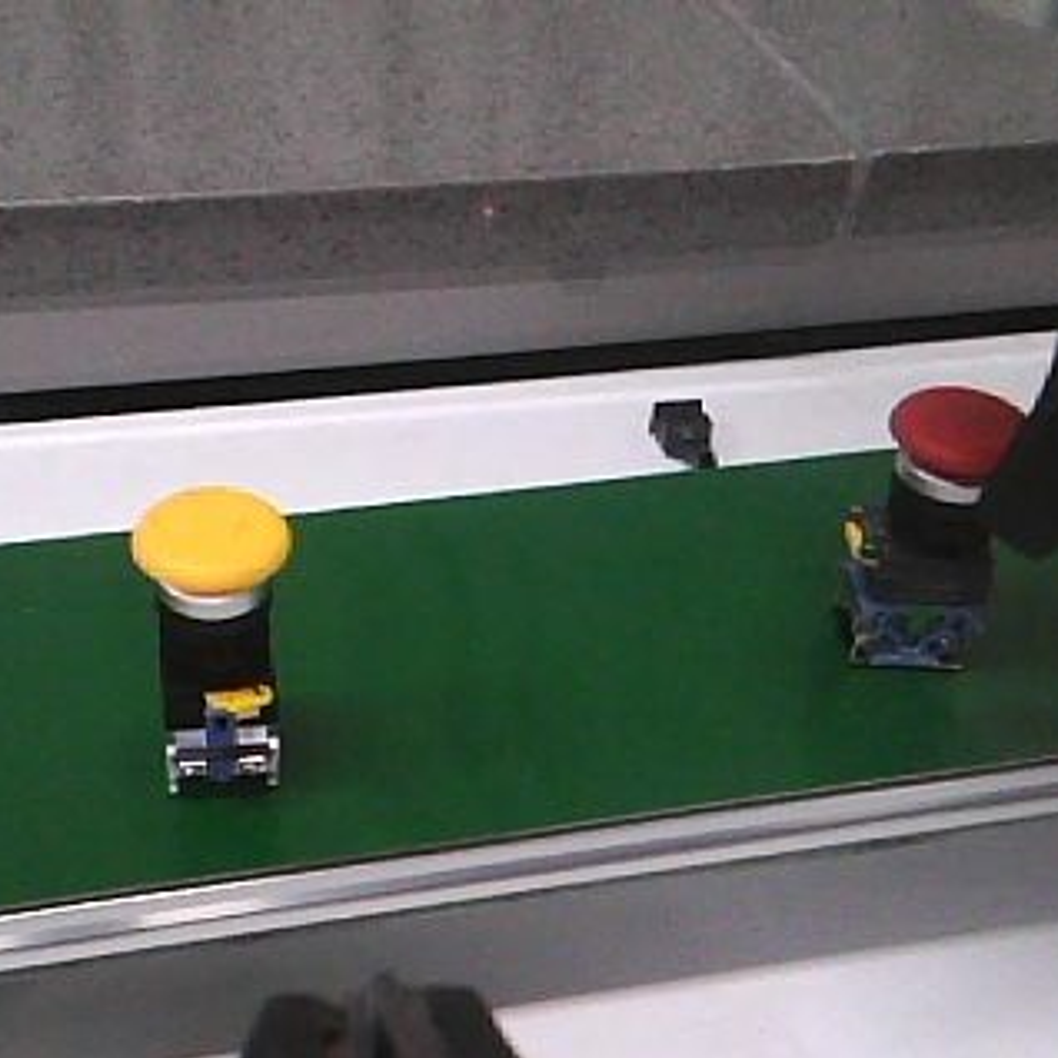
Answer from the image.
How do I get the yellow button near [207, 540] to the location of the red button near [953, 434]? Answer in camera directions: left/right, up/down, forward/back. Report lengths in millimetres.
189 mm to the right, then 33 mm up, then 50 mm forward

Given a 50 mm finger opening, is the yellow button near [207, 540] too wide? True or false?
false

